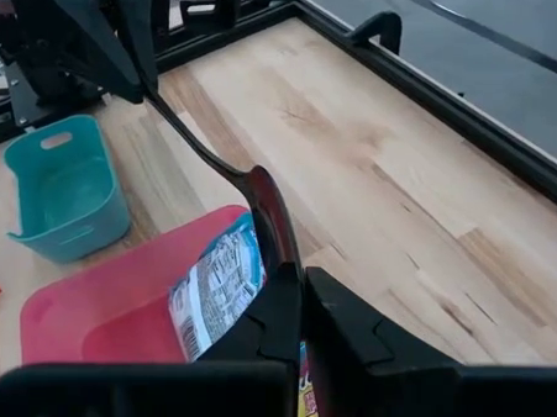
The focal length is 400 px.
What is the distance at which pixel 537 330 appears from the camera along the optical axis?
302mm

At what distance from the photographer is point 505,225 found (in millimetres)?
359

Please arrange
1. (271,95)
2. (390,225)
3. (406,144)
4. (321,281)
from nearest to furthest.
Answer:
(321,281), (390,225), (406,144), (271,95)

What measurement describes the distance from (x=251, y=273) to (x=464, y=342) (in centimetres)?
17.2

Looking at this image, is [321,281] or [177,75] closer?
[321,281]

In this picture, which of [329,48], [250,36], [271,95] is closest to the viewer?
[271,95]

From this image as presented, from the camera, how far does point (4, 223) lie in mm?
432

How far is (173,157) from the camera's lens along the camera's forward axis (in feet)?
1.522

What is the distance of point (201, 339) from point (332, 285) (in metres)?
0.205

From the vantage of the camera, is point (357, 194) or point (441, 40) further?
point (441, 40)

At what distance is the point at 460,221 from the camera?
36.7 centimetres

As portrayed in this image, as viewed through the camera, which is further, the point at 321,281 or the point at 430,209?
the point at 430,209

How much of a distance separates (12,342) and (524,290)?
43.2cm

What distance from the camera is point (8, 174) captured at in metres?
0.482

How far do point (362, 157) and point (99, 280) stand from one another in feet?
0.921

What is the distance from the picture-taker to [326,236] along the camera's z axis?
0.374 metres

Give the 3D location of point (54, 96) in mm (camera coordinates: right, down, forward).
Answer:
(-297, -148, 523)

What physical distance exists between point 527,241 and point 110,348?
365mm

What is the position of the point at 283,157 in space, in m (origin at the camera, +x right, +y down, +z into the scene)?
(0.005, -0.056, 0.443)

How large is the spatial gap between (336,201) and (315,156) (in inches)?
2.63

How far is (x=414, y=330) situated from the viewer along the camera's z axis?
0.312m

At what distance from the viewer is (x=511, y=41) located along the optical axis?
1980 millimetres

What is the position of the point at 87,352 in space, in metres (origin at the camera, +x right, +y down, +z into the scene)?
(-0.161, 0.121, 0.329)
